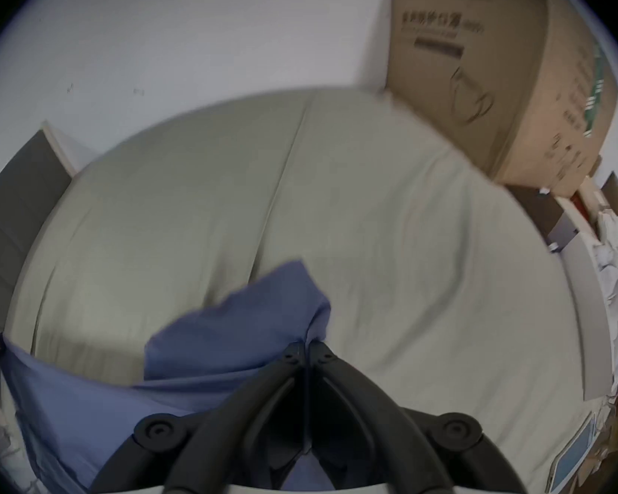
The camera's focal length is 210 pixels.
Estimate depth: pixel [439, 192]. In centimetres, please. ~26.3 cm
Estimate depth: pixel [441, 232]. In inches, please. ~8.7 in
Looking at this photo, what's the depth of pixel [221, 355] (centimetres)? ~14.6 cm
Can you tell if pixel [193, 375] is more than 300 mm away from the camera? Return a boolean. false
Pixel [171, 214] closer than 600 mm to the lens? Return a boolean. true
